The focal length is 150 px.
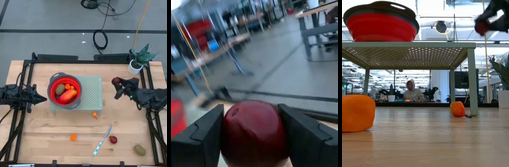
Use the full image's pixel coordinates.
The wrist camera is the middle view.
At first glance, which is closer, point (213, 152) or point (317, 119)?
point (213, 152)

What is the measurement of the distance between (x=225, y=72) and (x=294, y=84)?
2.093 meters

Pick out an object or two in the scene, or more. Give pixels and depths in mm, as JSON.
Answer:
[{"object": "dark red apple", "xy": [253, 127], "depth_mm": 82}]

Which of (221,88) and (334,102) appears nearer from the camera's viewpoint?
(221,88)

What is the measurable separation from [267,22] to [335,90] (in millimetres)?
4937

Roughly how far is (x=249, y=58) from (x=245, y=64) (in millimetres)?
410

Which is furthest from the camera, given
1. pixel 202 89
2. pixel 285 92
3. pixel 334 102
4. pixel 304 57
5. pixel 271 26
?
pixel 271 26

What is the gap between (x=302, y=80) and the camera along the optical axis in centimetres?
240.8

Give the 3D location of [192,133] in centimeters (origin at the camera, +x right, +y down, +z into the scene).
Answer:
(-2.6, 2.1, 6.0)

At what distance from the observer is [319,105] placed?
1.838 metres

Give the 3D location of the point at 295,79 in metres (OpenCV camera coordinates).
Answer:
(0.638, -0.055, 2.499)

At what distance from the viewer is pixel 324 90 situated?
2042 millimetres

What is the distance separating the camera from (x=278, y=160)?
0.082m

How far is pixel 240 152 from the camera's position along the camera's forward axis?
8.0cm

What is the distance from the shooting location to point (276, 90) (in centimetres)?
241.4

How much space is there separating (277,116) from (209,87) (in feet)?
11.352

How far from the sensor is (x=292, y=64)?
3055 millimetres

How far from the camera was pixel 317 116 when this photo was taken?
0.452 m
